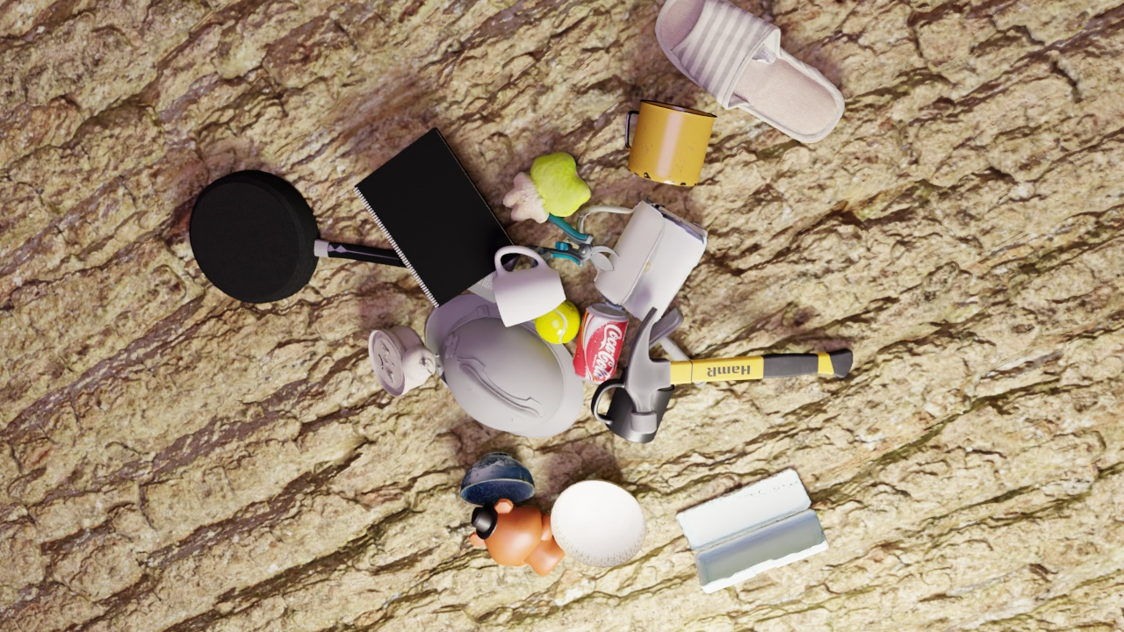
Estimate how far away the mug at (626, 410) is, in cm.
115.7
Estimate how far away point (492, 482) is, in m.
1.207
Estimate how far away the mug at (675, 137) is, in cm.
105.7
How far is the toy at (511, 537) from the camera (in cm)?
124.6
